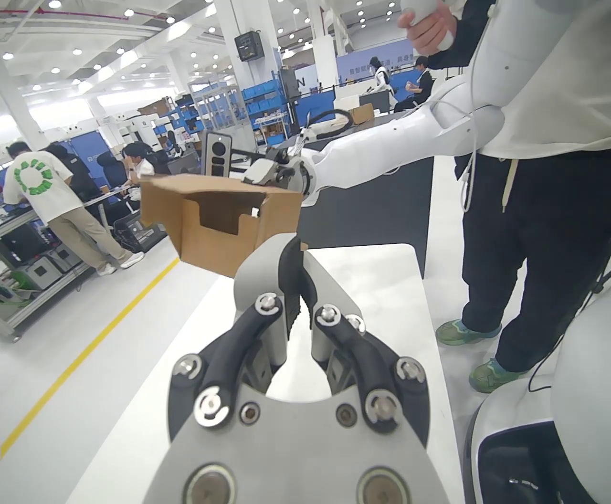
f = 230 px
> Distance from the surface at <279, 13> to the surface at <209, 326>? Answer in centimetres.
848
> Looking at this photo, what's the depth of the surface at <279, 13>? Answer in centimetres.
575
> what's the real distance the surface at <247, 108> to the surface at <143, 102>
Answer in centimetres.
291
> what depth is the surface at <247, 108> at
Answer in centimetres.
619
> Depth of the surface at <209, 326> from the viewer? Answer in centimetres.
58
